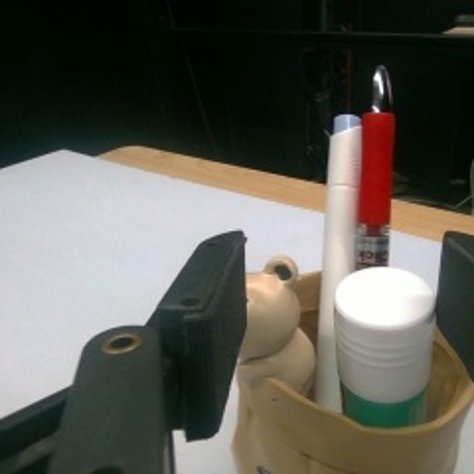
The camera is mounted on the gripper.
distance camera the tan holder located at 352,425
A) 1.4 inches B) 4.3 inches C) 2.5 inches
B)
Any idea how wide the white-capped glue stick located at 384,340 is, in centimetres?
2.1 centimetres
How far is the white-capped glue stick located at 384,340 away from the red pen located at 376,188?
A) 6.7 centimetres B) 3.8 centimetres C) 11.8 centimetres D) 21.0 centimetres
A)
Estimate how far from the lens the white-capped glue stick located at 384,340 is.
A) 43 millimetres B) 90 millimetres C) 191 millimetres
B)
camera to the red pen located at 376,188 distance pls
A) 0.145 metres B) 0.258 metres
A)
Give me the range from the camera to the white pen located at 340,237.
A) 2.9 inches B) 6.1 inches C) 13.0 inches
B)
